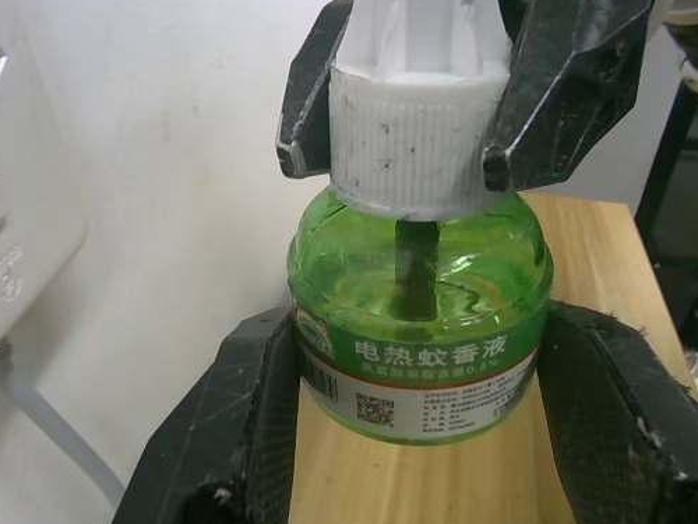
[request] Distance from camera to the point at (366, 492): does it exceed 7 inches?
[reply] yes
[request] Does the camera see the point at (63, 217) at a greater distance than the point at (588, 92)?
[reply] yes
[request] Which has the lower depth value, the point at (346, 112) or the point at (578, 289)?
[reply] point at (346, 112)
[request] How far away from the viewer does the point at (578, 456) sit? Give it in inches. Digits only.
[reply] 2.9
